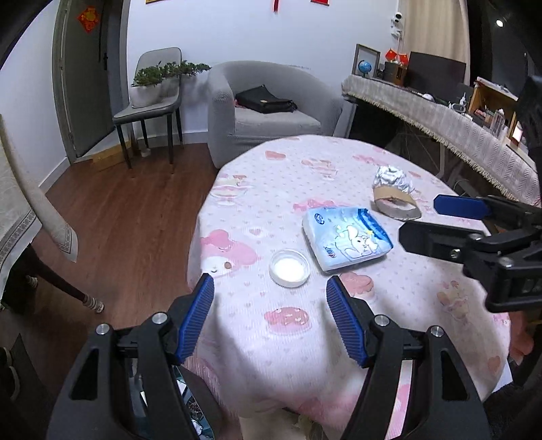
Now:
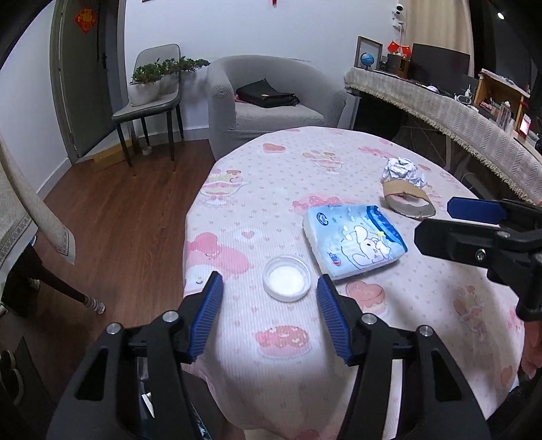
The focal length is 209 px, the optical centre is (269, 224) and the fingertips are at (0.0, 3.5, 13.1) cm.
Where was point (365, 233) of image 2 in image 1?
[356, 231]
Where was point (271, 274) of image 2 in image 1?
[276, 264]
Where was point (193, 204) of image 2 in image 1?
[205, 204]
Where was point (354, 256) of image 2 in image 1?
[346, 250]
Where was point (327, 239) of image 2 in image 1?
[323, 235]
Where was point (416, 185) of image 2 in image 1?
[404, 191]
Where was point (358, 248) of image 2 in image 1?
[350, 244]
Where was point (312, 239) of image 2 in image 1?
[310, 236]
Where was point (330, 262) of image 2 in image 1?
[325, 254]
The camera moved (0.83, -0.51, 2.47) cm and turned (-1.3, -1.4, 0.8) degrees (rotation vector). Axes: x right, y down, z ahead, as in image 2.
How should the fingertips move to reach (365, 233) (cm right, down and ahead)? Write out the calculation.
In image 1: (356, 231)
Lens distortion: small
Corrected for the turn = (356, 231) rotated by (1.3, 1.4, -0.8) degrees = (362, 225)
Parallax in y = 225 - 233 = -8 px, too small to triangulate
Depth by eye ≈ 14.5 cm
Right of the camera ≈ 7.2 cm
Down from the camera ≈ 0.7 cm
Offset = (right, down, depth) - fingertips = (7.2, 0.7, 14.5) - (0.0, 3.5, 13.1) = (7.2, -2.8, 1.4) cm
Would closing now pinch that exact spot? no
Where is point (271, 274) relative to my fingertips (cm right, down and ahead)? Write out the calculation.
In image 1: (276, 264)
Lens distortion: small
Corrected for the turn = (276, 264) rotated by (1.3, 1.4, -0.8) degrees = (282, 259)
Parallax in y = 259 - 274 = -15 px
Pixels from centre = 259 - 224 = 35 px
Depth = (focal length * move down - pixels from centre * move ahead) / parallax = (209 * (-0.51) - 35 * 2.47) / (-15) = (-106.59 - 86.45) / (-15) = -193.04 / (-15) = 12.9 cm
Right of the camera = (x - centre x) * depth / focal length = (271 - 269) * 12.9 / 209 = 0.1 cm
Down from the camera = (y - centre y) * depth / focal length = (274 - 224) * 12.9 / 209 = 3.1 cm
Offset = (right, down, depth) - fingertips = (0.1, 3.1, 12.9) - (0.0, 3.5, 13.1) = (0.1, -0.4, -0.2) cm
Would closing now pinch that exact spot? yes
